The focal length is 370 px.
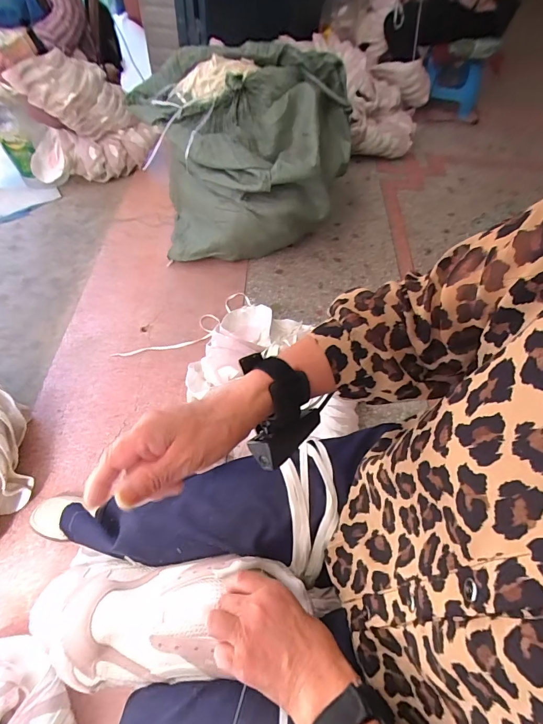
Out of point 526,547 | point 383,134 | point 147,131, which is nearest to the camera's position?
point 526,547

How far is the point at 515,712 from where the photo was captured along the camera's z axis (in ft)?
0.59

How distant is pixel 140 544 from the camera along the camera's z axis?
0.41 metres

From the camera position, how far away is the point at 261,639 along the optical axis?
303 mm

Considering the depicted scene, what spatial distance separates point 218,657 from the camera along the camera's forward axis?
0.32m

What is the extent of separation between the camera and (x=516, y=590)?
0.18 m

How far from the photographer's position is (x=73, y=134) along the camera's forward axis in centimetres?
134.7

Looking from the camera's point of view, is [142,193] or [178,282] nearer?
[178,282]

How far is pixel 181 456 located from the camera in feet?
0.85

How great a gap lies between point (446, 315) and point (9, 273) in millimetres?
1396

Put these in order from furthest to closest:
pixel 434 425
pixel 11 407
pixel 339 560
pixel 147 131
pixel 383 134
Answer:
pixel 383 134 → pixel 147 131 → pixel 11 407 → pixel 339 560 → pixel 434 425

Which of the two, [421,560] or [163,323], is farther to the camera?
[163,323]

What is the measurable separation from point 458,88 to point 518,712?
107.91 inches

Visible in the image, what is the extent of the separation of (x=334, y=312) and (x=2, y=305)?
48.07 inches

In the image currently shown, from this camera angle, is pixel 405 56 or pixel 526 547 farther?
pixel 405 56

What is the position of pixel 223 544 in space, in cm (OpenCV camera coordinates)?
(-5.3, 20.1, 40.7)

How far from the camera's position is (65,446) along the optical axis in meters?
0.89

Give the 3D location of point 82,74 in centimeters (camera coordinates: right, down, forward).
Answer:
(-60.8, -92.4, 118.8)

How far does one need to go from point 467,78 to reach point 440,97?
18.0 centimetres

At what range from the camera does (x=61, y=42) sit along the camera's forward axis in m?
1.19

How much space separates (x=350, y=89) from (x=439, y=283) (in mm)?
1718

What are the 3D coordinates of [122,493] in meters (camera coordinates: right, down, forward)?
(-0.100, 0.088, 0.248)

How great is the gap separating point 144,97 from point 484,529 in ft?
4.53
